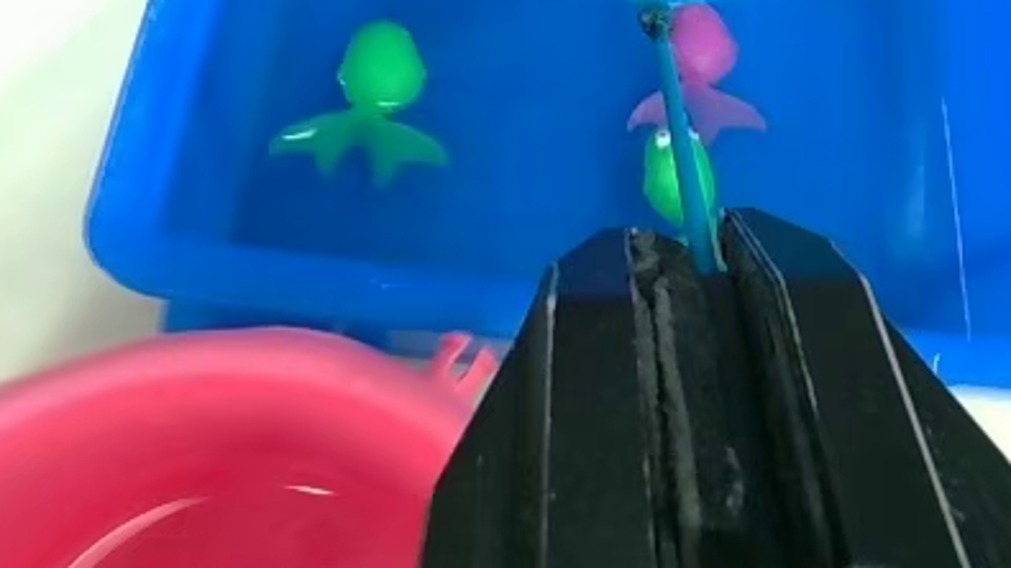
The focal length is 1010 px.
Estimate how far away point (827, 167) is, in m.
0.258
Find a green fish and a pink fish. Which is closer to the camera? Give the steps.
Green fish: at (385, 75), depth ~ 21.3 cm
Pink fish: at (702, 44), depth ~ 24.0 cm
Depths: 21.3 < 24.0
Closer to the camera: green fish
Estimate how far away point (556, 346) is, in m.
0.068
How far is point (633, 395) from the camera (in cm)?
6.4
